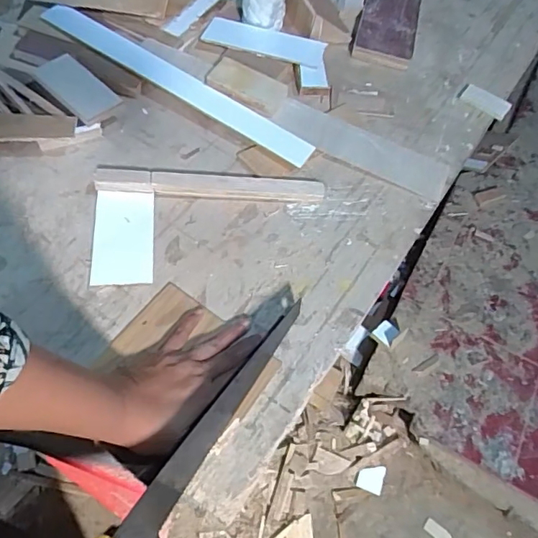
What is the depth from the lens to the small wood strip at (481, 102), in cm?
75.0
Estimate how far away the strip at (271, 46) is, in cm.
74.2
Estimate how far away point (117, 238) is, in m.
0.56
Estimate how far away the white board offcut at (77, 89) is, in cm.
64.9
